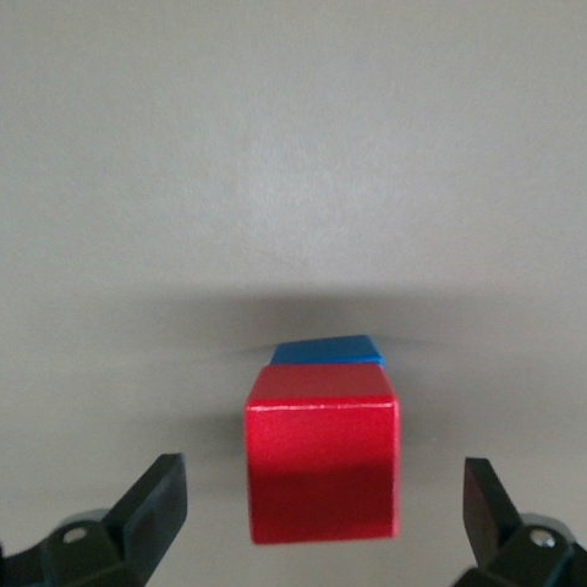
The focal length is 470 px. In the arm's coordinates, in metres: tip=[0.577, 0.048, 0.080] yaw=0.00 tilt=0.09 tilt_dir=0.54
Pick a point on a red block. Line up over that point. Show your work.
Red block: pixel (322, 465)
Spot straight below the gripper: (329, 467)
Offset right in the picture ≈ -0.002 m
Offset up in the picture ≈ 0.006 m
Picture right, in the arm's axes = (cos(yaw), sin(yaw)) = (cos(0.00), sin(0.00)) = (1.000, 0.000)
Picture up, in the arm's axes = (-sin(yaw), cos(yaw)) = (0.000, 1.000)
Move = offset right × picture right + offset up × picture up = -0.002 × (1.000, 0.000) + 0.006 × (0.000, 1.000) = (-0.002, 0.006) m
New position = tip + move = (0.577, 0.048) + (-0.002, 0.006) = (0.575, 0.054) m
Distance to move = √((-0.002)² + 0.006²) = 0.006 m
Already lined up (within 0.02 m)? 0.006 < 0.02, so yes
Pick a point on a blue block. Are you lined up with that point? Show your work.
Blue block: pixel (327, 352)
Spot straight below the gripper: (329, 467)
Offset right in the picture ≈ 0.001 m
Offset up in the picture ≈ 0.030 m
Picture right, in the arm's axes = (cos(yaw), sin(yaw)) = (cos(0.00), sin(0.00)) = (1.000, 0.000)
Picture up, in the arm's axes = (-sin(yaw), cos(yaw)) = (0.000, 1.000)
Move = offset right × picture right + offset up × picture up = 0.001 × (1.000, 0.000) + 0.030 × (0.000, 1.000) = (0.001, 0.030) m
New position = tip + move = (0.577, 0.048) + (0.001, 0.030) = (0.578, 0.078) m
Distance to move = √(0.001² + 0.030²) = 0.030 m
Lined up (within 0.02 m)? 0.030 ≥ 0.02, so no
